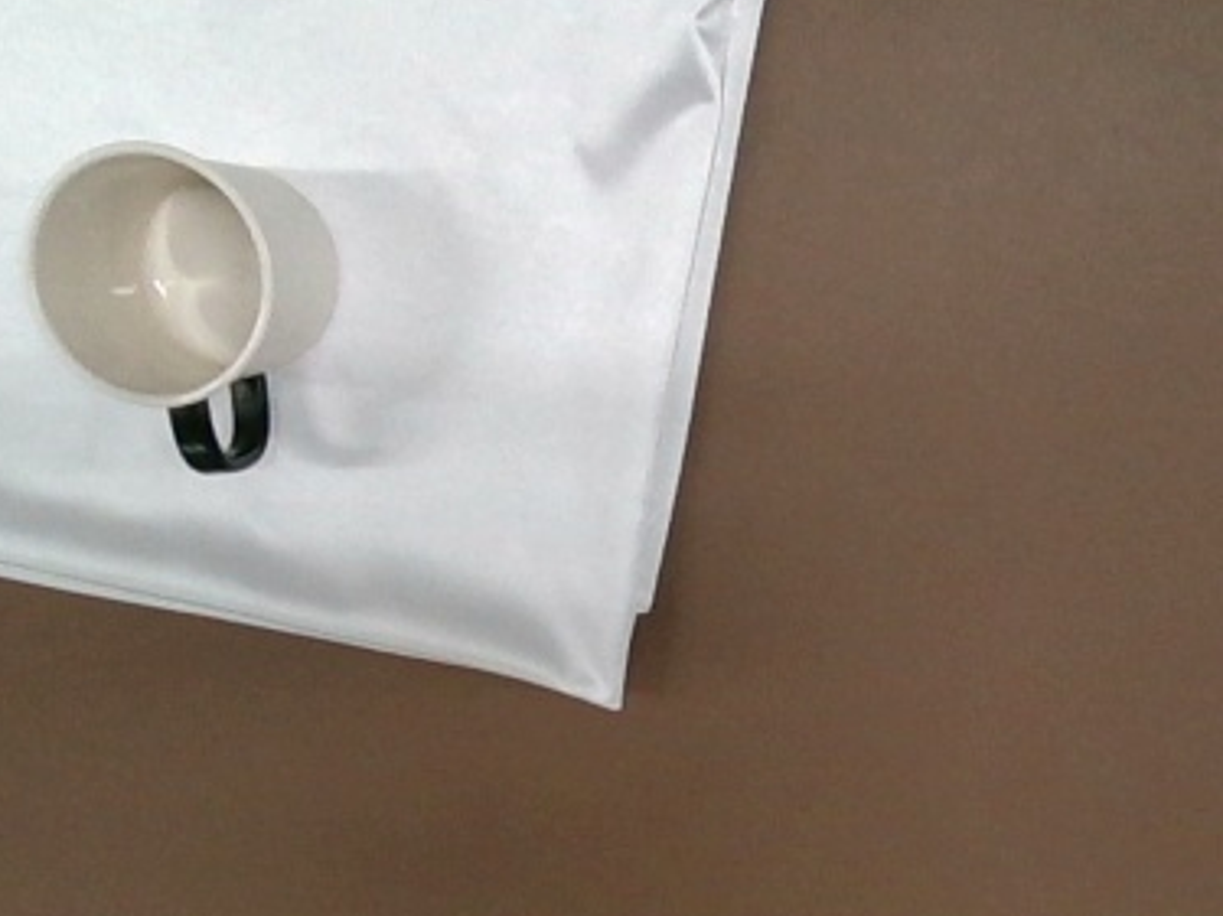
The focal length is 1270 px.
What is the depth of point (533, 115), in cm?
51.7
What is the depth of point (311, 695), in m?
0.578
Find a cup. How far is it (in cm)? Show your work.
Location: (181, 268)
Edge pixels: (119, 392), (233, 164)
Size in pixels = sqrt((233 - 119)**2 + (392 - 164)**2) = 255 px
Physical size ~ 9.9 cm
Depth = focal length * physical size / size in pixels = 1270 * 9.9 / 255 = 49.3 cm
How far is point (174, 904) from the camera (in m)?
0.605
